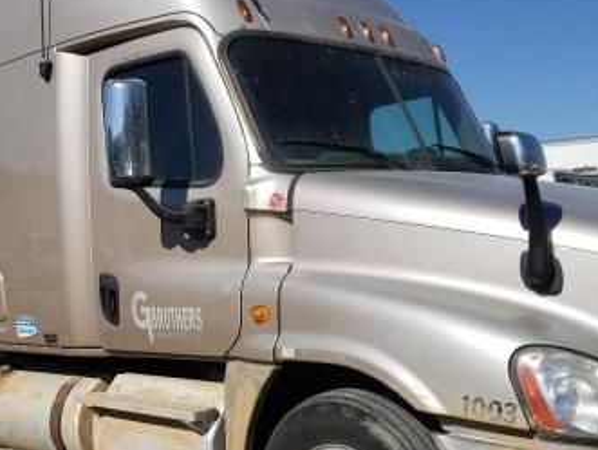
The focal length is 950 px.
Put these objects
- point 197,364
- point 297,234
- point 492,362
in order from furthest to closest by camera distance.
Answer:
1. point 197,364
2. point 297,234
3. point 492,362

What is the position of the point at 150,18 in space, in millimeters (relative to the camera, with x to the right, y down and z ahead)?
(-733, -1018, 4787)

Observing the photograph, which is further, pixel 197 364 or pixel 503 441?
pixel 197 364

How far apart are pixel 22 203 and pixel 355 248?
2.50 metres

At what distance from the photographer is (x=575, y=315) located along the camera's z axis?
3396 millimetres

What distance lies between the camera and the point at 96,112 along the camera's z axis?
5.17m

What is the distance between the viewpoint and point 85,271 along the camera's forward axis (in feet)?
17.0

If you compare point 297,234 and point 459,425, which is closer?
point 459,425

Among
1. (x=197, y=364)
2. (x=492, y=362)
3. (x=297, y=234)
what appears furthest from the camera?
(x=197, y=364)

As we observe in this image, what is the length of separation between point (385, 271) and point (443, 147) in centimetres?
128

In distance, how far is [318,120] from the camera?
4533 mm

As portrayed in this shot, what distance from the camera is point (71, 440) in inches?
214

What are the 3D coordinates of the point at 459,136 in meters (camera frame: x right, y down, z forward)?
(0.87, -0.48, 5.15)

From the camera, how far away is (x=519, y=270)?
353 cm

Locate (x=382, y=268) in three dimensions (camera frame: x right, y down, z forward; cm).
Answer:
(34, 18, 386)

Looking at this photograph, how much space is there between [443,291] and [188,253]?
1.43 m

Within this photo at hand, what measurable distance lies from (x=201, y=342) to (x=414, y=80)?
1853 millimetres

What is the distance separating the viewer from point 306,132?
176 inches

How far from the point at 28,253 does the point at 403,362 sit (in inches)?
113

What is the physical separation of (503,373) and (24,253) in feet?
10.9

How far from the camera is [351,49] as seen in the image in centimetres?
503

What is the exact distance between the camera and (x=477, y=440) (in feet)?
11.2

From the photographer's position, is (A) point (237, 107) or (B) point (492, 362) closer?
(B) point (492, 362)
